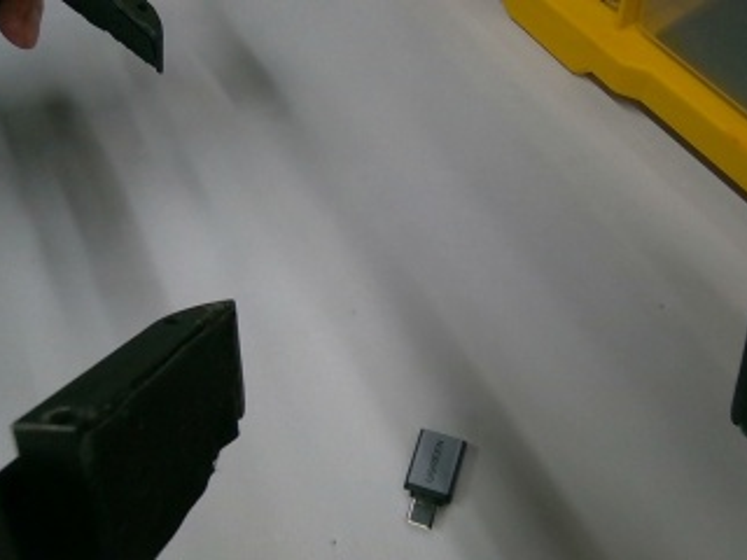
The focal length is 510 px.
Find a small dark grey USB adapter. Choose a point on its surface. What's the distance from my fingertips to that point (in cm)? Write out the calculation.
Where the fingertips would meet: pixel (475, 318), depth ~ 11.2 cm
Small dark grey USB adapter: pixel (437, 456), depth ~ 15.0 cm
Ahead = object depth - fingertip depth = 15.0 - 11.2 = 3.8 cm
Right of the fingertips ~ -0.8 cm
Down from the fingertips ~ 4.4 cm
Straight-line distance = sqrt(ahead**2 + right**2 + down**2) = sqrt(3.8**2 + (-0.8)**2 + 4.4**2) = 5.9 cm
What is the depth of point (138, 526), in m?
0.06
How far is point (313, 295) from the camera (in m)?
0.19
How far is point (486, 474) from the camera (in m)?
0.15
